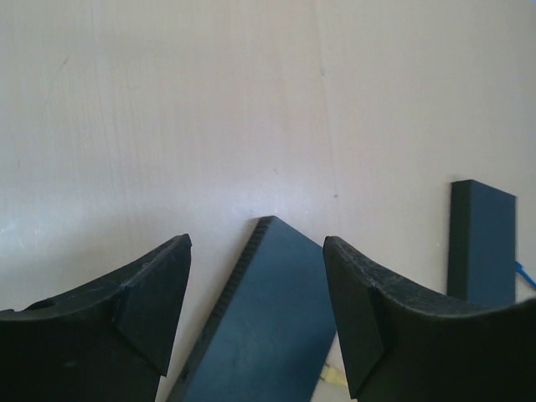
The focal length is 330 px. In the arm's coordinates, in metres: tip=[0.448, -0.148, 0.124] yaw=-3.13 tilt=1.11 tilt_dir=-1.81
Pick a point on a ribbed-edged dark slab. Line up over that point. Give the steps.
Ribbed-edged dark slab: at (268, 327)
Spot straight below the gripper: (197, 248)
Gap right in the picture ≈ 0.049 m
Gap up in the picture ≈ -0.058 m
Picture right, in the arm's axes = (cos(yaw), sin(yaw)) = (cos(-3.13), sin(-3.13)) = (-1.000, -0.012)
Picture up, in the arm's axes = (-sin(yaw), cos(yaw)) = (0.012, -1.000)
Move = gap right × picture right + gap up × picture up = 0.049 × (-1.000, -0.012) + (-0.058) × (0.012, -1.000) = (-0.050, 0.057) m
Target = tip + move = (0.448, -0.148) + (-0.050, 0.057) = (0.398, -0.091) m
Length of the move = √((-0.050)² + 0.057²) = 0.076 m
Lined up before the move (within 0.02 m)? 0.076 ≥ 0.02, so no
